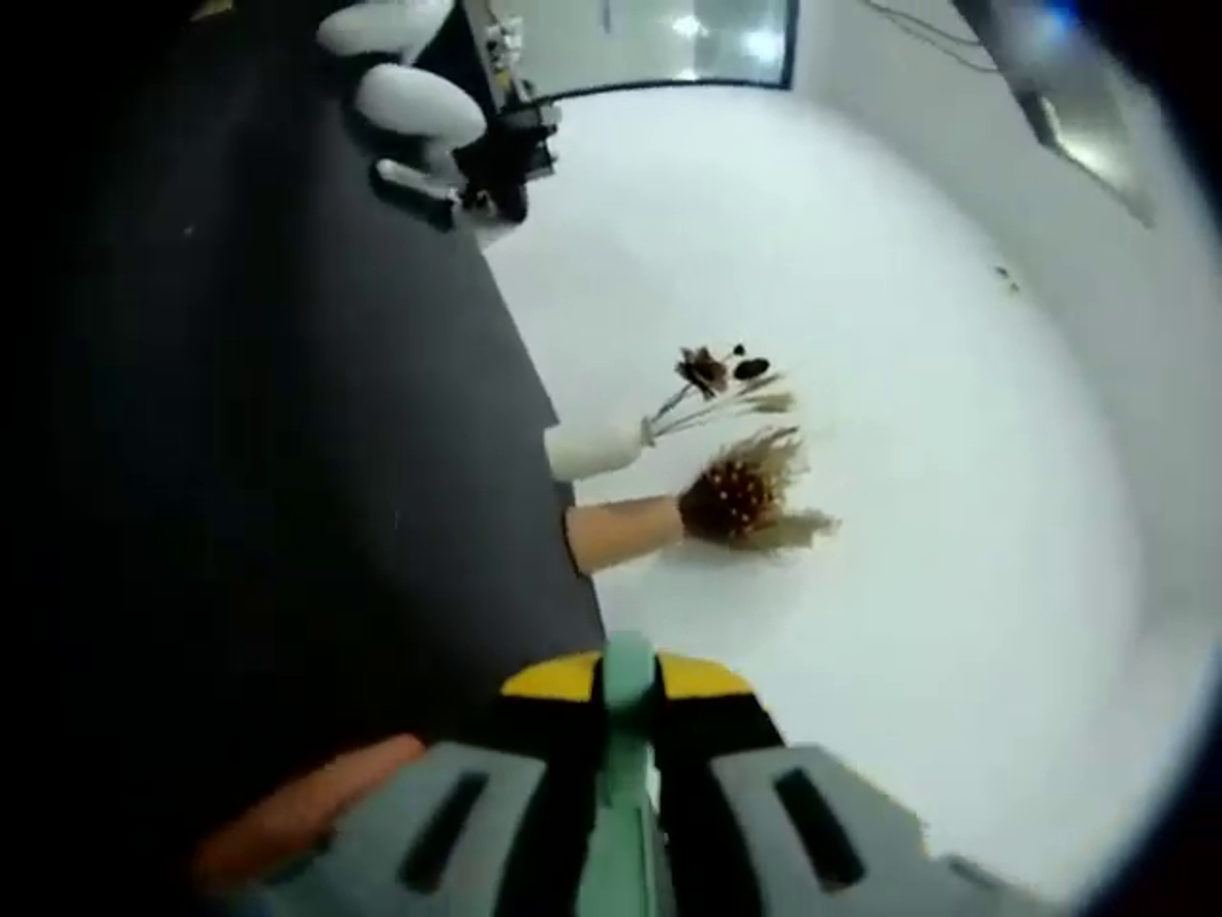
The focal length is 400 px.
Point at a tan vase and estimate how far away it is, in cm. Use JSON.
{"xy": [608, 533], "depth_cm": 46.7}
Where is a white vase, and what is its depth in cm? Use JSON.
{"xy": [583, 449], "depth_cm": 48.7}
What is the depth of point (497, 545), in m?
0.232
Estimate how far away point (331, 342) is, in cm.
10.2
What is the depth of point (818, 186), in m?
0.943
